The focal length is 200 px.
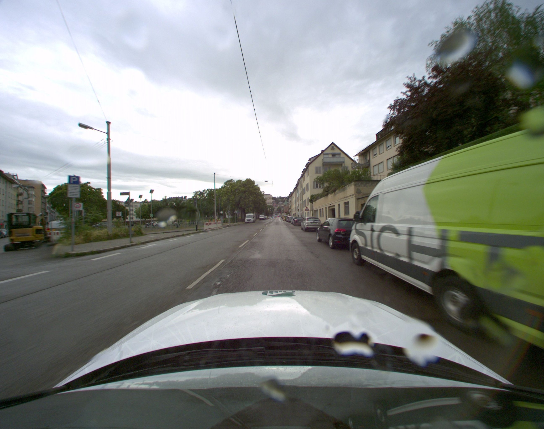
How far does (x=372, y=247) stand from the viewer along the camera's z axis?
5.29 m

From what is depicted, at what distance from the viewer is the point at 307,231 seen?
19.6 metres

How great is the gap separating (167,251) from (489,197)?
10.6 m

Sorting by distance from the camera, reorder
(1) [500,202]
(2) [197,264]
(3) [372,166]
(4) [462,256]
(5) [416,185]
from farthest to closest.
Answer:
(3) [372,166]
(2) [197,264]
(5) [416,185]
(4) [462,256]
(1) [500,202]

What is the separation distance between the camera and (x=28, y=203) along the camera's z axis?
7680cm

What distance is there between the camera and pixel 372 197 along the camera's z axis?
5542 millimetres

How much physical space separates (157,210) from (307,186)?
32.3 m

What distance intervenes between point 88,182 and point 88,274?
85350 millimetres

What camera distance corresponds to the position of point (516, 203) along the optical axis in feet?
7.00

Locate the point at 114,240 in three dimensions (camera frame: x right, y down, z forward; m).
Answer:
(-11.92, 2.02, 15.01)

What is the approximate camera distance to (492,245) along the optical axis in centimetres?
231

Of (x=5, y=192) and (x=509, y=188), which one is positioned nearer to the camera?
(x=509, y=188)

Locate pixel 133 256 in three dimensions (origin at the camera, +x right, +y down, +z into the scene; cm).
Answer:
(-598, 180, 854)

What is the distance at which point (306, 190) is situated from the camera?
49710 millimetres

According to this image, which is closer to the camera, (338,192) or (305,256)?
(305,256)

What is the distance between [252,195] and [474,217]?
5574 centimetres

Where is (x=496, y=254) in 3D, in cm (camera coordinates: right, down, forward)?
(243, 45, 224)

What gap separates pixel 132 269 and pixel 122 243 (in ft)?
26.6

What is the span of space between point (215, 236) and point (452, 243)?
614 inches

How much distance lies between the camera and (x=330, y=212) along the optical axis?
29.7 meters

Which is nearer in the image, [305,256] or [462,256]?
[462,256]

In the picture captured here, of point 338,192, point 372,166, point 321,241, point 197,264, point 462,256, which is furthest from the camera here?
point 372,166

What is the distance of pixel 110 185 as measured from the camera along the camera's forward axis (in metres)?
17.1
